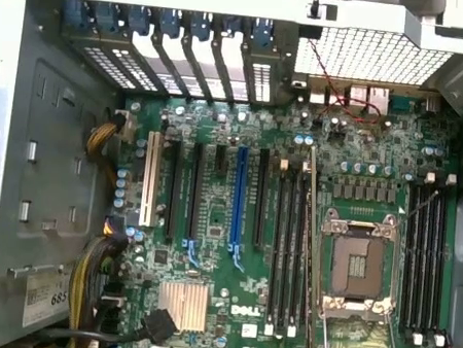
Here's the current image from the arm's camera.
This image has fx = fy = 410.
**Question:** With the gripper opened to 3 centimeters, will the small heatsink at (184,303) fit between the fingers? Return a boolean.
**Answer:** false

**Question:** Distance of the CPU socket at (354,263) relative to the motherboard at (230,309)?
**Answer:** Straight line: 12.3 centimeters.

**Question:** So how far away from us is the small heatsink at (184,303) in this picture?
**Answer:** Estimated at 36.3 centimeters.

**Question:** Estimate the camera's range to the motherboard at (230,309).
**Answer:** Roughly 37.5 centimeters.

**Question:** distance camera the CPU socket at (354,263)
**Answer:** Somewhere near 38.0 centimeters.

